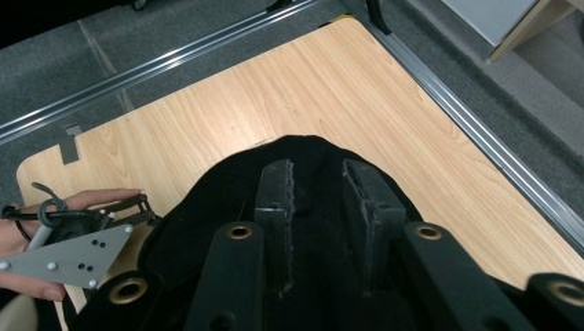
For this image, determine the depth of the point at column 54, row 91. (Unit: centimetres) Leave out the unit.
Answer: 119.9
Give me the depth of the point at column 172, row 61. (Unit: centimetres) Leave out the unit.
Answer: 127.6
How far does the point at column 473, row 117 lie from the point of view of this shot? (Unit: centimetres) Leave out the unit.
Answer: 117.1
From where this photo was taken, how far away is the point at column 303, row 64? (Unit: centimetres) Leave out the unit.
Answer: 51.2
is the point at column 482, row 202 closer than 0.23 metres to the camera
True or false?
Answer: False
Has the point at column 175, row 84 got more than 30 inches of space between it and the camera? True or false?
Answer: True
